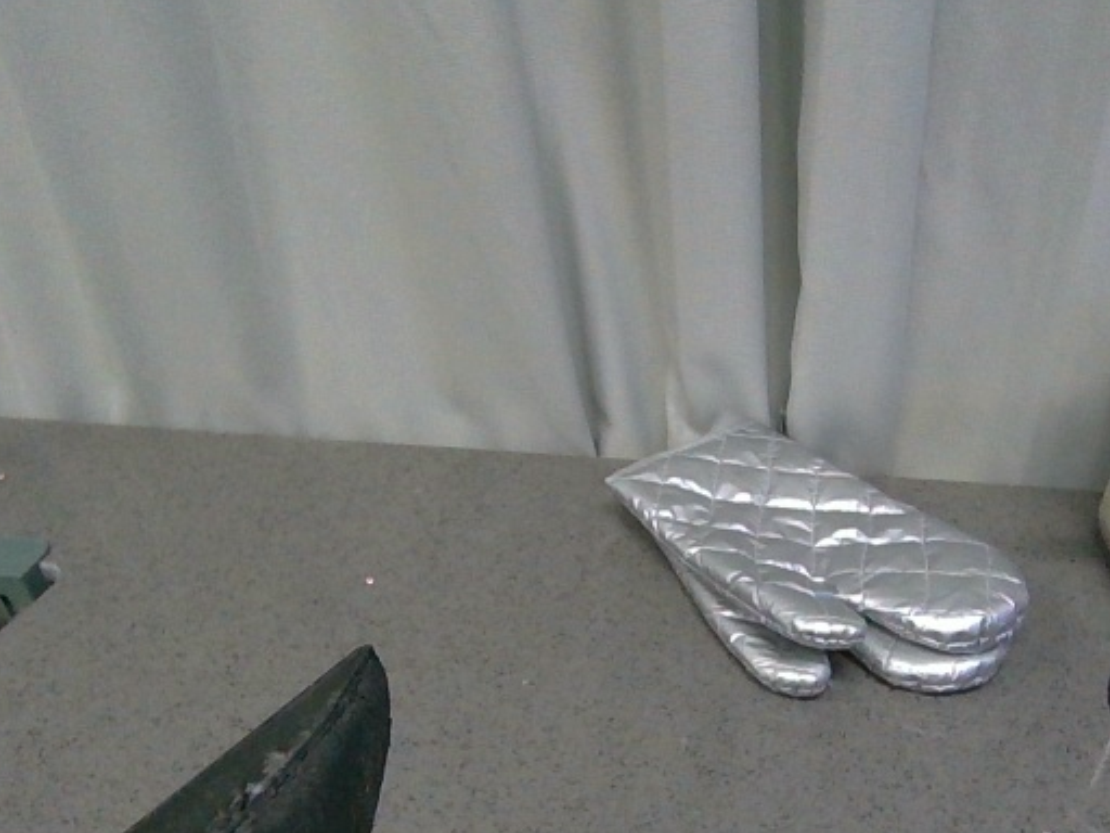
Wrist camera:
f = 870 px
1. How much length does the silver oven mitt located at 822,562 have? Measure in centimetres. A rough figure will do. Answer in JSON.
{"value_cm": 28}
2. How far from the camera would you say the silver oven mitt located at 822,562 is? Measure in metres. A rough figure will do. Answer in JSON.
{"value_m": 0.54}
